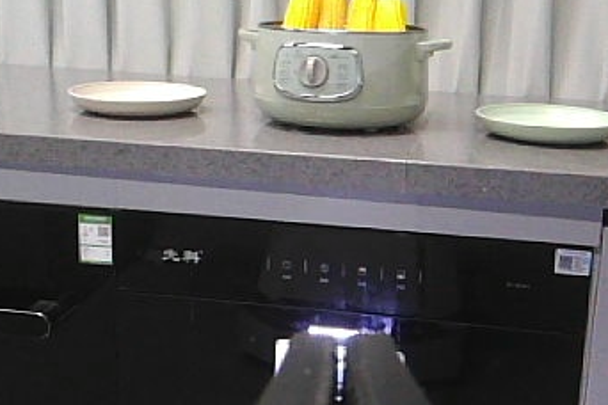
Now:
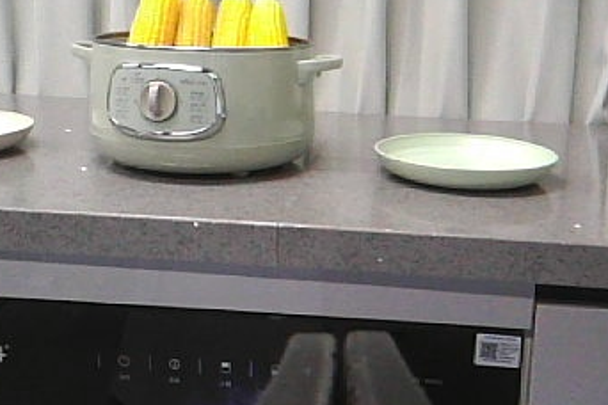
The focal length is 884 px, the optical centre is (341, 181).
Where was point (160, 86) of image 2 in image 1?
[315, 59]
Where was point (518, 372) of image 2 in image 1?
[588, 279]
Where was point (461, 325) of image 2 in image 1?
[544, 242]
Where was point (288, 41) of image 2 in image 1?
[406, 28]
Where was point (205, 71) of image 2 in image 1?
[347, 49]
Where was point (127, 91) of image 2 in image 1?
[288, 64]
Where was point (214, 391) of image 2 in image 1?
[353, 289]
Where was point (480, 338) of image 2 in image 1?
[559, 252]
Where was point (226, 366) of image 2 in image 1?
[363, 270]
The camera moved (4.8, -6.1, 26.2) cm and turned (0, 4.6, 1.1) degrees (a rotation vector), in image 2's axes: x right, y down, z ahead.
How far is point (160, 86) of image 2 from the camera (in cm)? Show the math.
Same point in image 1: (315, 59)
Lens distortion: small
With the camera's turn undone = (315, 59) rotated by (0, -4.6, -1.1) degrees = (241, 60)
Shift in x = 241 - 160 = 81 px
Pixels from centre = 241 - 341 = -100 px
Depth = (focal length · move right - pixels from centre · move ahead) / shift = (884 · 4.8 - (-100) · 26.2) / 81 = (4243.2 - (-2620)) / 81 = 6863.2 / 81 = 84.7 cm
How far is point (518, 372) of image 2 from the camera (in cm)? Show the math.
Same point in image 1: (588, 279)
Lens distortion: small
With the camera's turn undone = (588, 279) rotated by (0, -4.6, -1.1) degrees = (515, 273)
Shift in y = 273 - 372 = -99 px
Pixels from centre = 273 - 181 = 92 px
Depth = (focal length · move down - pixels from centre · move ahead) / shift = (884 · (-6.1) - 92 · 26.2) / (-99) = (-5392.4 - 2410.4) / (-99) = -7802.8 / (-99) = 78.8 cm
